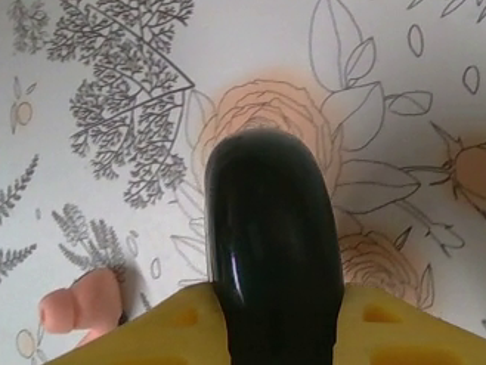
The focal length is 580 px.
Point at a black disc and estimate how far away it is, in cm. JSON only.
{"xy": [271, 278], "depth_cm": 8.3}
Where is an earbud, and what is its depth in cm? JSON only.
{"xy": [83, 305], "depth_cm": 15.4}
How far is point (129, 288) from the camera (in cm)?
16.5
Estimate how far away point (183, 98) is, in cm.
16.2
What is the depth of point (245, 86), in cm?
15.4
